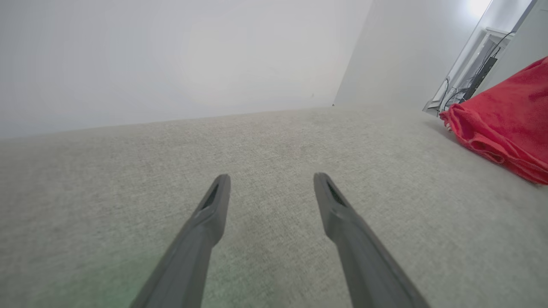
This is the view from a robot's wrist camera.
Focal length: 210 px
Q: What's the 3D distance point x=162, y=149 to point x=86, y=198?
Options: 32 millimeters | 64 millimeters | 129 millimeters
A: 64 millimeters
Q: What's the 3D distance point x=80, y=183 to point x=130, y=64?
Options: 241 millimeters | 426 millimeters
A: 241 millimeters
Q: What's the 3D distance point x=179, y=93 to point x=370, y=38?
Options: 1009 millimeters | 595 millimeters | 1711 millimeters
A: 595 millimeters
Q: What is the depth value of point x=86, y=198?
Options: 239 millimeters | 423 millimeters | 135 millimeters | 76 millimeters
A: 135 millimeters
Q: what is distance of point x=374, y=263 to the camera
Options: 62 millimeters | 96 millimeters
A: 62 millimeters
Q: Which of the two, point x=179, y=93 or point x=162, y=149, is further from the camera?
Options: point x=179, y=93 | point x=162, y=149
A: point x=179, y=93
Q: Which one is closer to the lens, point x=370, y=38 or point x=80, y=183, in this image?
Options: point x=370, y=38 | point x=80, y=183
A: point x=80, y=183
Q: What distance separates point x=130, y=64 from the camera?
Options: 83 millimeters | 611 millimeters | 314 millimeters | 161 millimeters
A: 314 millimeters
